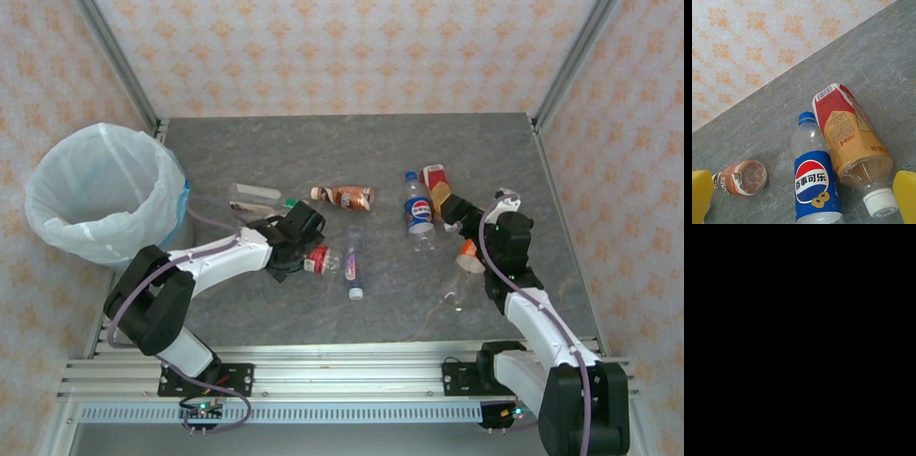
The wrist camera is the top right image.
left/right distance from the fingertips to the brown bottle at <740, 178>
I need it in mm. Answer: left: 102 millimeters
After going 70 millimeters forward, am I still short of the brown bottle at <740, 178>? Return a boolean. Answer: true
In the approach direction, what's the distance between the fingertips and the blue Pepsi bottle at <814, 177> in mm? Answer: about 93 millimeters
Test item: indicate whether the blue Pepsi bottle at <814, 177> is located left or right of the gripper. Answer: right
